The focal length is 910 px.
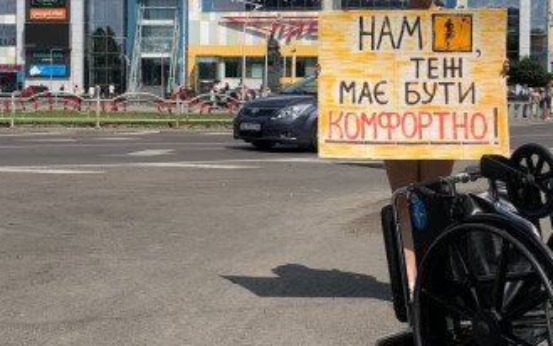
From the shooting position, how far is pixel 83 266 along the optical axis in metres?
6.23

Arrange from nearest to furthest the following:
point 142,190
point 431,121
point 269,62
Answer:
point 431,121
point 142,190
point 269,62

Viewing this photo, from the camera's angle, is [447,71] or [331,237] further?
[331,237]

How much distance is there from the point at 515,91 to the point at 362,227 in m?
47.7

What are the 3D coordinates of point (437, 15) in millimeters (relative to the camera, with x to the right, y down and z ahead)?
(805, -786, 4499)

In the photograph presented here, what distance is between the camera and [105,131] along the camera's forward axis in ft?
78.6

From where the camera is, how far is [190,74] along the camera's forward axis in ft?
246

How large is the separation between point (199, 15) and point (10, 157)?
62.2 meters

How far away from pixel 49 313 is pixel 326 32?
2142mm

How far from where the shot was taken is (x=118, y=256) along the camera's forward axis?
260 inches

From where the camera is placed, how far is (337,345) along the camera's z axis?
14.6 ft

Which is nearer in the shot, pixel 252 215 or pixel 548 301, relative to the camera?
pixel 548 301

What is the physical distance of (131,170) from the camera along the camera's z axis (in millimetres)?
12423

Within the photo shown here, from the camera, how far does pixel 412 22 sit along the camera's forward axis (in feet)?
14.8

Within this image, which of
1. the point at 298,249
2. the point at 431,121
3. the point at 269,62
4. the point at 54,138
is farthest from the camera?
the point at 269,62

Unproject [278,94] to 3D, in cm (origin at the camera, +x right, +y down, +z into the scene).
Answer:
(3, -149, 1717)

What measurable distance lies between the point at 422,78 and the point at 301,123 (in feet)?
39.3

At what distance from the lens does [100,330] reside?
470cm

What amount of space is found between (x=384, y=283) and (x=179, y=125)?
22905 mm

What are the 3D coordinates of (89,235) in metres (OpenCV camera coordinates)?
(-1.51, 0.50, 7.38)

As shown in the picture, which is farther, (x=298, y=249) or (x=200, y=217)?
(x=200, y=217)

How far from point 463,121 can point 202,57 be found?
71603 mm

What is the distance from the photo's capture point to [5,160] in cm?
1367
